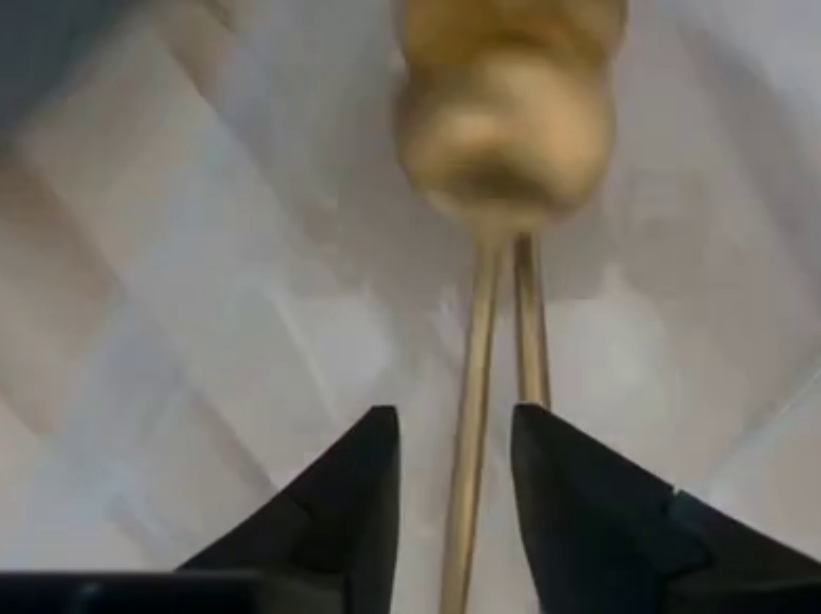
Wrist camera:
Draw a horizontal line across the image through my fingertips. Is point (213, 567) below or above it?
below
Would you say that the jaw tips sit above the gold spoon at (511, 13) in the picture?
no
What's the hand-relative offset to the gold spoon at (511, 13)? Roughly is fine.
right 1 centimeter, then up 6 centimeters, then forward 3 centimeters
